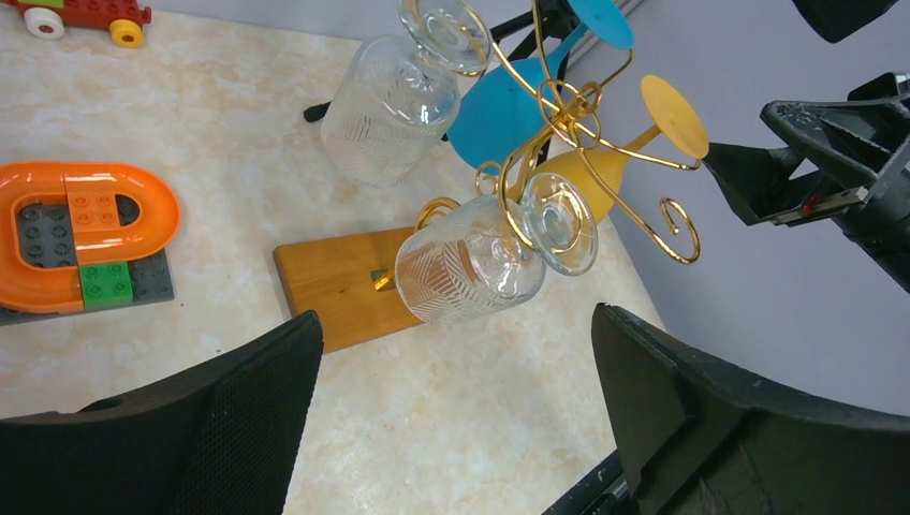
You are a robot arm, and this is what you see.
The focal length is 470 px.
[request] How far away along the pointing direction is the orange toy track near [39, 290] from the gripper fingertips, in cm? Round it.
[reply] Around 12 cm.
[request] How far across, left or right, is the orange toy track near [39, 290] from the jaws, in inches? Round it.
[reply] Left: 13 in.
